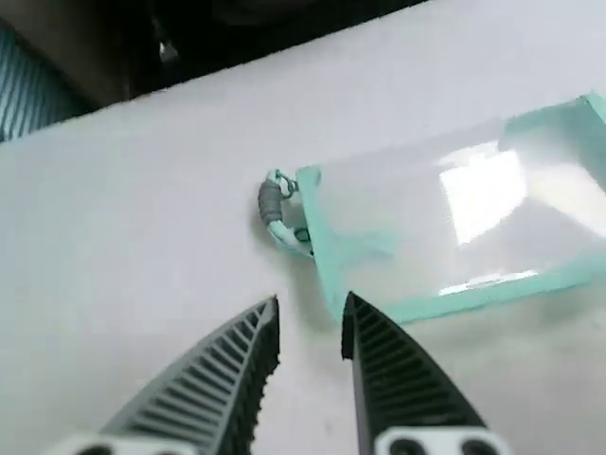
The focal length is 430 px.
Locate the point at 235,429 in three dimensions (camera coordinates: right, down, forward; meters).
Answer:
(-0.014, 0.041, 0.087)

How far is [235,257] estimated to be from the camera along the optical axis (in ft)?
0.993

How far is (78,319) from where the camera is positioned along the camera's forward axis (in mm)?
312

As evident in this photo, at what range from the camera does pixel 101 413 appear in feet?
0.884

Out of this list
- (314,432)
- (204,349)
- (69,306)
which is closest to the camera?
(204,349)

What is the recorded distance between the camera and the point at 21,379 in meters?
0.298

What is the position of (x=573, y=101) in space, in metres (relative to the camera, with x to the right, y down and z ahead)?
(0.182, -0.084, 0.287)

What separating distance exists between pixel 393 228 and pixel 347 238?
31 mm

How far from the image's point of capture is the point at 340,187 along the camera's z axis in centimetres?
30.8

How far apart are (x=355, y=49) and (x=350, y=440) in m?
0.307

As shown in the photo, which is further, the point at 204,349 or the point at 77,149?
the point at 77,149

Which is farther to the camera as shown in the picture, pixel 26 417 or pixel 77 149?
pixel 77 149

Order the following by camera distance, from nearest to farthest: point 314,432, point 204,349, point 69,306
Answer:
1. point 204,349
2. point 314,432
3. point 69,306

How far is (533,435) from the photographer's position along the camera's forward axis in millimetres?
209

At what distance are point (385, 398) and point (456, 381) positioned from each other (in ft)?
0.525

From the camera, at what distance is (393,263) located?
0.882 ft

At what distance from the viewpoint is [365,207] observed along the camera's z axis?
0.294 meters

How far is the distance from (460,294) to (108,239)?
0.876ft

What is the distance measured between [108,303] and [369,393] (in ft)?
0.887

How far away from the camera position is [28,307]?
33.0 cm

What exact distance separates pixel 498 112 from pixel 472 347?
17.0cm

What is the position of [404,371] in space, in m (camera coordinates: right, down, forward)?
(0.023, 0.032, 0.097)

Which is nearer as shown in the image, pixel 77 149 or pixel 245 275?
pixel 245 275
